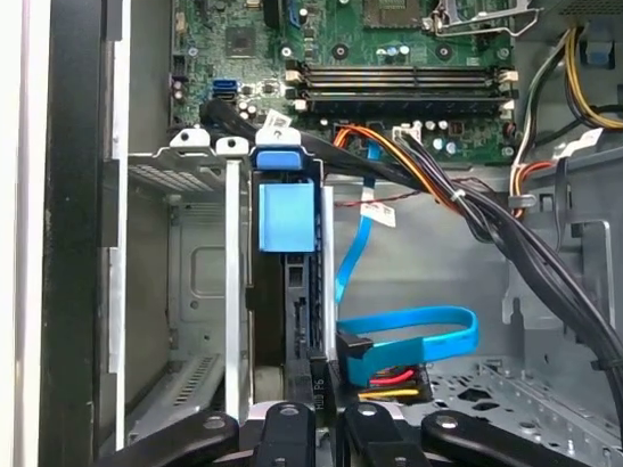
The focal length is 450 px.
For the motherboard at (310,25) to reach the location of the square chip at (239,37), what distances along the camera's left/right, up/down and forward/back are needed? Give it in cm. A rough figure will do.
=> left: 5, down: 1 and back: 0
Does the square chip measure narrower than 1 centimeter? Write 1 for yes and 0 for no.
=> 0
